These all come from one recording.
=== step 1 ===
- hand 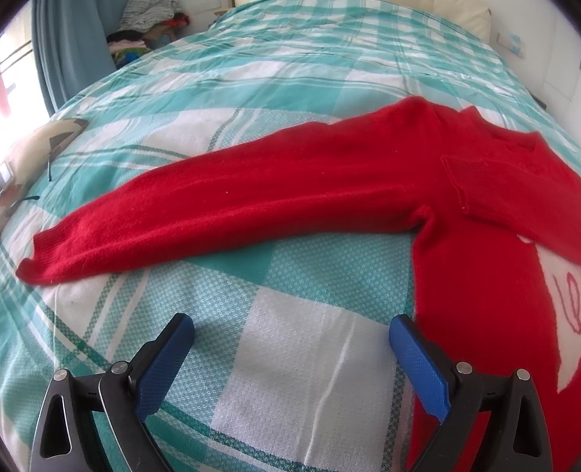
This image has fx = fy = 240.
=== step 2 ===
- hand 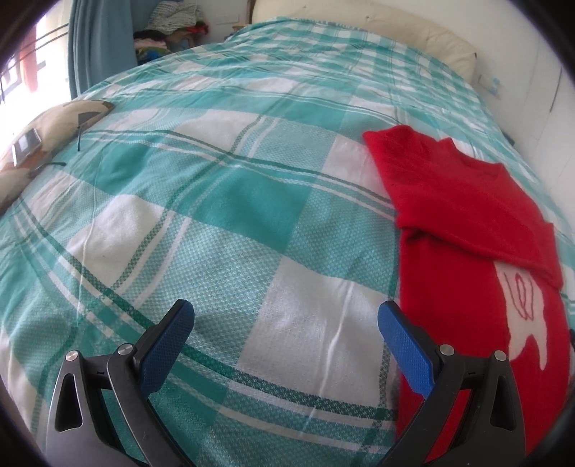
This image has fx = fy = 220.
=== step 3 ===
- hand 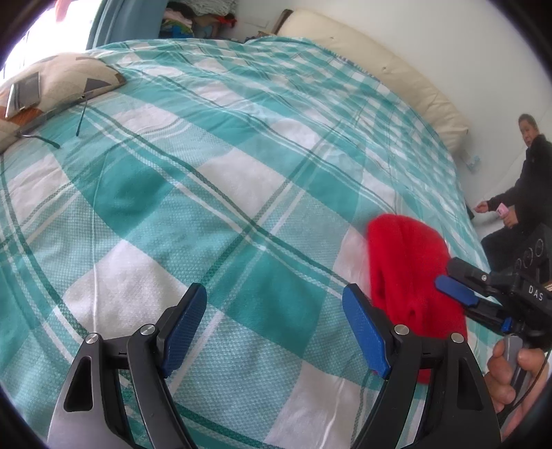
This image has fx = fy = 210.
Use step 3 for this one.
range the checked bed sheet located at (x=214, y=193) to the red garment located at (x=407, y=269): 9 inches.
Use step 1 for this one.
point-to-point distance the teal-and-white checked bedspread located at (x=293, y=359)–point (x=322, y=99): 9 inches.
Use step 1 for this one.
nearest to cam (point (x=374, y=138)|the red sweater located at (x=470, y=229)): The red sweater located at (x=470, y=229).
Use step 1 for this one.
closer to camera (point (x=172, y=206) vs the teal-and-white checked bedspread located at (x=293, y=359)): The teal-and-white checked bedspread located at (x=293, y=359).
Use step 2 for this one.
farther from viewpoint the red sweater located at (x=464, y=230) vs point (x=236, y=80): Point (x=236, y=80).
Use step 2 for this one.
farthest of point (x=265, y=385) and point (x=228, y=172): Point (x=228, y=172).
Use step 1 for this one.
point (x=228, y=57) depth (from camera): 15 inches.
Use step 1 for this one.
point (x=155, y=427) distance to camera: 3 inches.
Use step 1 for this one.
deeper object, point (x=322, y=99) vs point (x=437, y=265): Point (x=322, y=99).
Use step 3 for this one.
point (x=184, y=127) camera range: 9 inches.
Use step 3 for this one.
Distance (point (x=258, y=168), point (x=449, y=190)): 42 inches.
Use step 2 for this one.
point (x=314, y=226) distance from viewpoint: 6 inches.
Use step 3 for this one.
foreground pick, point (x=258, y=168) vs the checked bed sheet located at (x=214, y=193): The checked bed sheet located at (x=214, y=193).
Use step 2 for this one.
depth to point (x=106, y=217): 5 inches.
